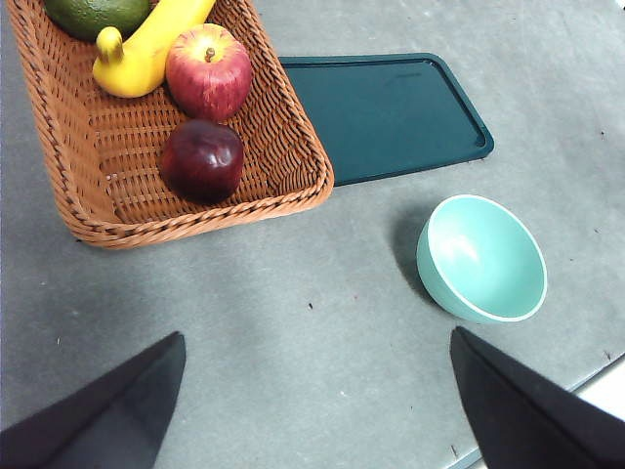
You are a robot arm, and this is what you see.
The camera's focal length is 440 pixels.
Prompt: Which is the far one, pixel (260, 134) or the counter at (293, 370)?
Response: pixel (260, 134)

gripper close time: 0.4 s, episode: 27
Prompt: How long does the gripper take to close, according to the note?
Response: 0.4 s

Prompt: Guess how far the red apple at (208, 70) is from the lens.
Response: 350 mm

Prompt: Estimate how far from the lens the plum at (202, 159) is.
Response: 322 mm

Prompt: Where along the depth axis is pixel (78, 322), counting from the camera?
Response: 304 mm

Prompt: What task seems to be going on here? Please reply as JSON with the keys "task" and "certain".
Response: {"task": "possibly picking up or sorting items on a table", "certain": false}

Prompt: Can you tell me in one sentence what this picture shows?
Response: A woven basket of fruit sits on a speckled gray surface beside a dark green tray and a light teal bowl, with two blurry dark gripper fingers at the bottom.

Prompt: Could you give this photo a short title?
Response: Tabletop with fruit and containers

